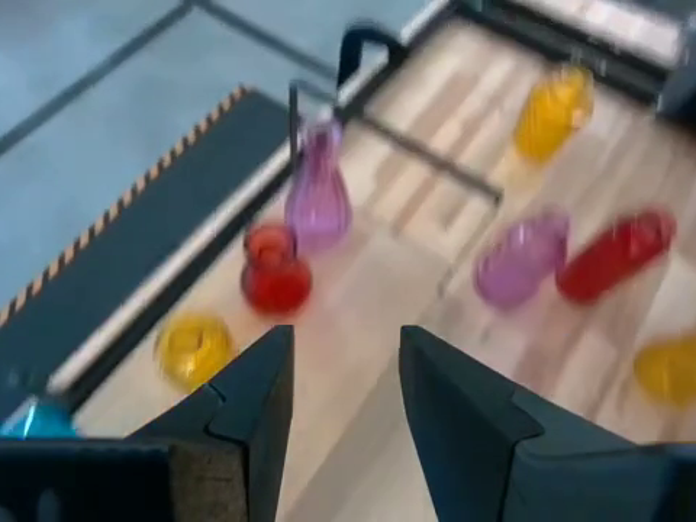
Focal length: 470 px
[request] Should someone behind the camera, looking the same way, grab the yellow vase at [196, 353] with their left or right hand to avoid reaching across their body?
[reply] Left.
[request] To keep a napkin apart from the yellow vase at [196, 353], which side of the photo, right or left, should it be placed on?
[reply] Right.
[request] With a gradient filter shading the lower part of the frame, which of the yellow vase at [196, 353] or the red vase at [276, 273] receives heavier shading?
[reply] The yellow vase.
